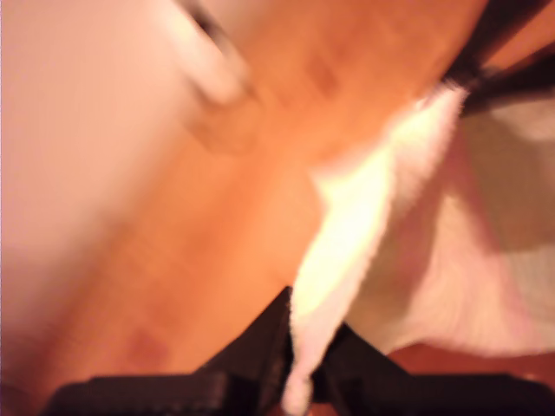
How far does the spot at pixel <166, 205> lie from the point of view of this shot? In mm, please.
548 millimeters.

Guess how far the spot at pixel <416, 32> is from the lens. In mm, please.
468 millimeters.

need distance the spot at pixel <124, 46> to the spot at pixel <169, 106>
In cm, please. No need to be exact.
10 centimeters.

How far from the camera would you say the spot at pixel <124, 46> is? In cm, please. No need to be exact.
55 centimeters.

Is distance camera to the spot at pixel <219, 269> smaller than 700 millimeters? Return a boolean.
True

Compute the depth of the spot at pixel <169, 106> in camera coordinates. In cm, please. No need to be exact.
62 centimeters.

